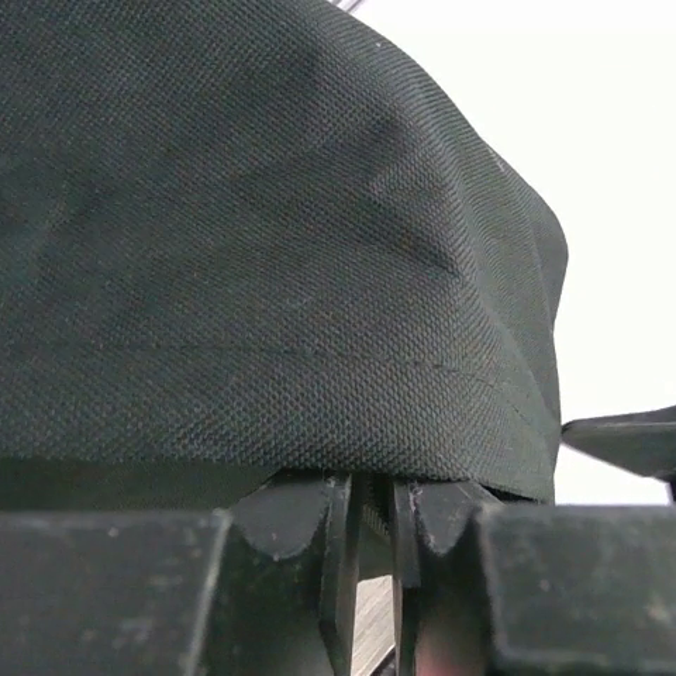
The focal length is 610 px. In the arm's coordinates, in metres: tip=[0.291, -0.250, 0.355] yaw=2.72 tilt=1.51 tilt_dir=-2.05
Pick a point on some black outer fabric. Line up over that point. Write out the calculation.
Black outer fabric: pixel (173, 240)
Going straight down, the gripper lands at: (370, 414)
Offset right in the image ~ -0.061 m
Offset up in the image ~ 0.009 m
Image right, in the arm's axes = (cos(yaw), sin(yaw)) = (cos(2.72), sin(2.72)) = (-0.912, 0.409)
Image up, in the arm's axes = (-sin(yaw), cos(yaw)) = (-0.409, -0.912)
Move = offset right * image right + offset up * image up = -0.061 * (-0.912, 0.409) + 0.009 * (-0.409, -0.912) = (0.052, -0.033) m
Goal = tip + move = (0.291, -0.250) + (0.052, -0.033) = (0.343, -0.283) m
Distance to move = sqrt(0.052**2 + (-0.033)**2) = 0.062 m
Already lined up (within 0.02 m)? 0.062 >= 0.02, so no
